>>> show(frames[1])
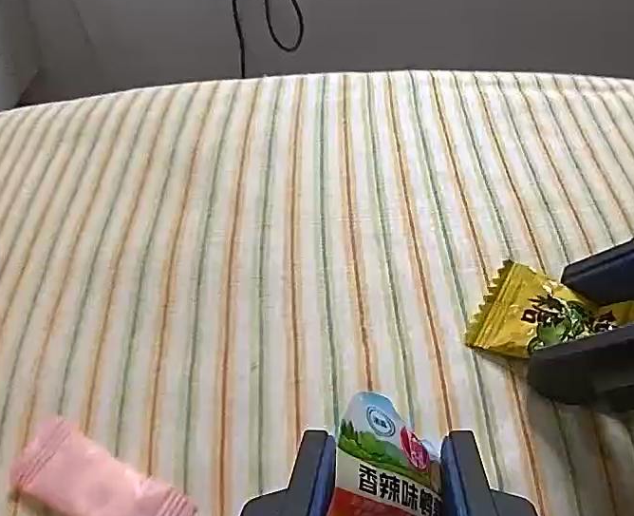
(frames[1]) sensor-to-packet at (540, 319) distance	14.4 cm
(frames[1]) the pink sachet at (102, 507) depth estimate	12.4 cm
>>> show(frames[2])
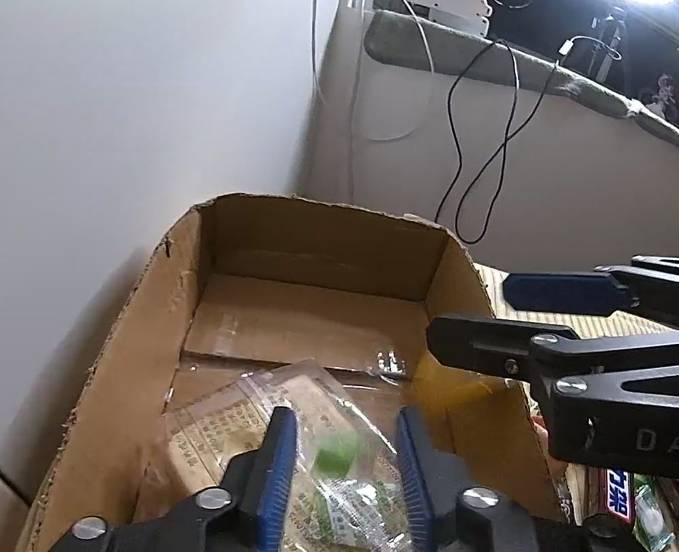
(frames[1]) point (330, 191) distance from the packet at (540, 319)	8.3 cm
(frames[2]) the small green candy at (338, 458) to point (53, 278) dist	14.8 cm
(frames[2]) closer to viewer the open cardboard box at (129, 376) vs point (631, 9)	The open cardboard box at (129, 376)
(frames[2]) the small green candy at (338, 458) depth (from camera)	15.0 cm
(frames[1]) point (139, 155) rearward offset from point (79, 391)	6.8 cm
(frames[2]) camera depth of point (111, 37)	14.8 cm
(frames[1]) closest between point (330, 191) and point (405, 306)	Point (405, 306)
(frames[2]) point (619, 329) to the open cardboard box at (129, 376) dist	38.7 cm
